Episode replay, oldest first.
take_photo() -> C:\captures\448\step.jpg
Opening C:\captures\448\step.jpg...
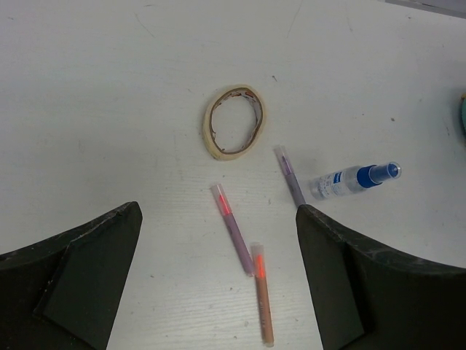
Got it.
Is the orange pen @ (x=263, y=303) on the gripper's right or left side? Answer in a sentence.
For the orange pen @ (x=263, y=303), it's right.
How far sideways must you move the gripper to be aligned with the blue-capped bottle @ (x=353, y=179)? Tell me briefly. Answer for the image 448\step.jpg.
About 14.3 cm to the right.
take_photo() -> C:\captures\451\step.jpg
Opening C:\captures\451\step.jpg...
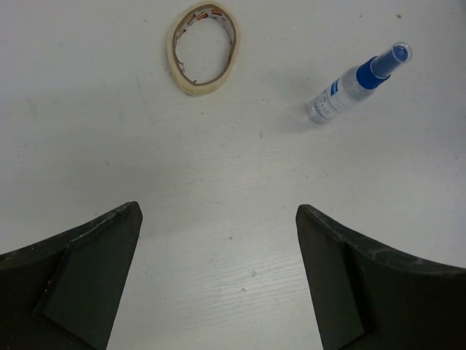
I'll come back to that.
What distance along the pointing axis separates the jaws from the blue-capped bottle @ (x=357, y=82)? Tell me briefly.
14.0 cm along the approach axis.
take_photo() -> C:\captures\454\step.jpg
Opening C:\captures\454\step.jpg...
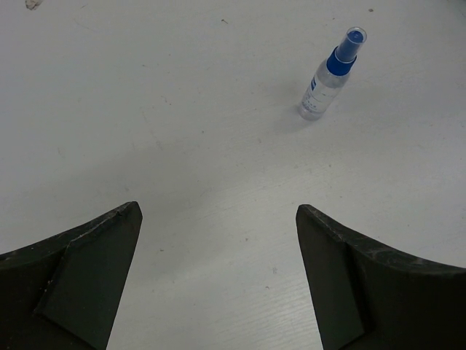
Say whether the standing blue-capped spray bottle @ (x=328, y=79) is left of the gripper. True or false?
False.
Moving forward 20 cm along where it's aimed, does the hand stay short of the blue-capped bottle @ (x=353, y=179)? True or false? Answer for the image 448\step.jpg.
False.
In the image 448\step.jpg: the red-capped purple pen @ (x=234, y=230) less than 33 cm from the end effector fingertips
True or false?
True.
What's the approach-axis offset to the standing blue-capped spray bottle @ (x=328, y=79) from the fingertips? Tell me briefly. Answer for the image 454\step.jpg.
Roughly 16.7 cm.
